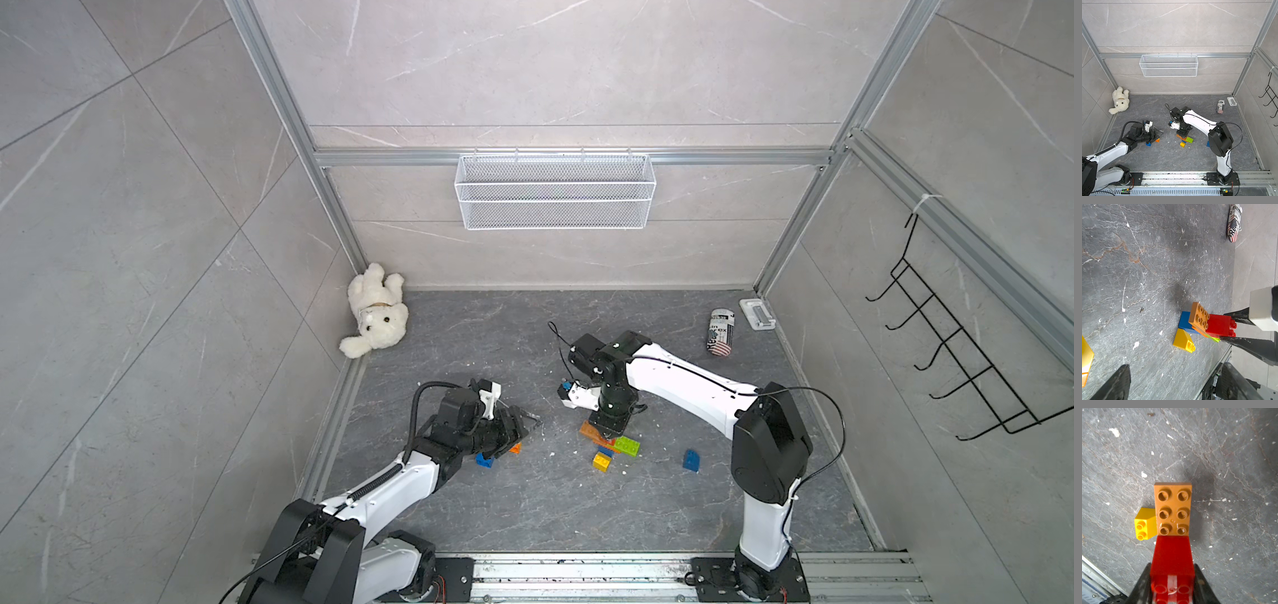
> Straight-line distance, gripper fingertips to the blue brick seen at column 1184, row 321, in mm? Format: JSON
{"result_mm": 168}
